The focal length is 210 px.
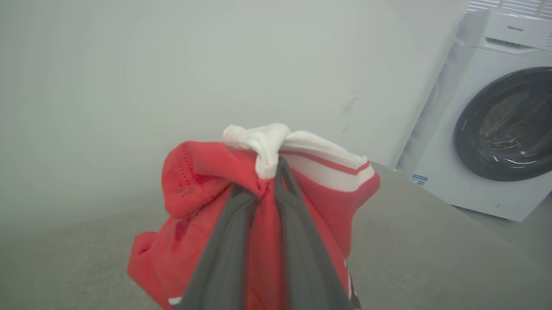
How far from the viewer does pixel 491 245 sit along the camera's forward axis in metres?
0.392

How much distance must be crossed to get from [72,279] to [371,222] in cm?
45.5

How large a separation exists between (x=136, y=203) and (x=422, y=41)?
109.4cm

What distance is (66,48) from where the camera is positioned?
1.189 feet

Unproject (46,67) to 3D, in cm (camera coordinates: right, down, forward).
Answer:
(-41.4, -14.7, 36.1)

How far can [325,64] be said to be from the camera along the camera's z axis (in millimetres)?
628

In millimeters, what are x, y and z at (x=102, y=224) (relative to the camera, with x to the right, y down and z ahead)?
(-276, 123, 329)

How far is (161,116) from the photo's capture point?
1.593 ft

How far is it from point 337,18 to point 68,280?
75.5 centimetres

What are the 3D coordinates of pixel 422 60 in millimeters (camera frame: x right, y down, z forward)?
(590, -353, 825)

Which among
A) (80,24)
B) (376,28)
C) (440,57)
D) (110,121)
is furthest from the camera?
(440,57)

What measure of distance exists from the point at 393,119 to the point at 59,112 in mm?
1064

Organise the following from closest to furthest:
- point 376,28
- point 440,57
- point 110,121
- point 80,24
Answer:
point 80,24, point 110,121, point 376,28, point 440,57

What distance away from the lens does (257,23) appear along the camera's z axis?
49.4 cm

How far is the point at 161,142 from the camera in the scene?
51.1 cm

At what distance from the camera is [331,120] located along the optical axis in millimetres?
736

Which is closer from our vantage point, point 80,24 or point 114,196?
point 80,24

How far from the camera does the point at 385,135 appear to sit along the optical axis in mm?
926

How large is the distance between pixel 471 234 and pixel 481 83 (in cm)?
61.9

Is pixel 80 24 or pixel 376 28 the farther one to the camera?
pixel 376 28

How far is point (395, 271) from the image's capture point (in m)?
0.308

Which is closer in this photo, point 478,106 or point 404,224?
point 404,224

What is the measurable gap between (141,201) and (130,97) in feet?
0.894
